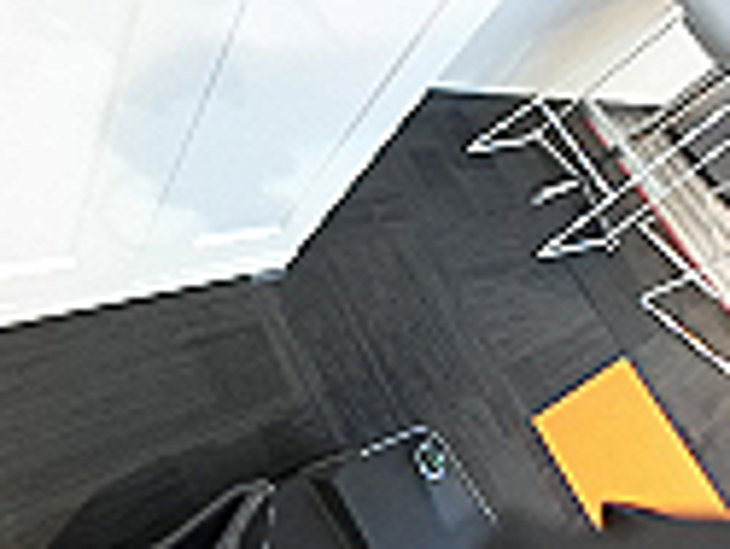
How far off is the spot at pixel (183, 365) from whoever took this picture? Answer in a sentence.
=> The range from the camera to the spot at pixel (183, 365) is 997 mm.
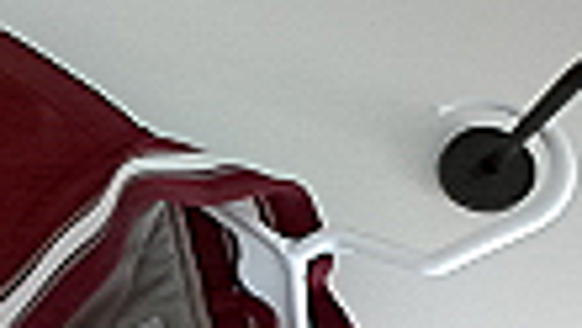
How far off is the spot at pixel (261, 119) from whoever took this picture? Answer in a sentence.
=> The range from the camera to the spot at pixel (261, 119) is 265 mm.
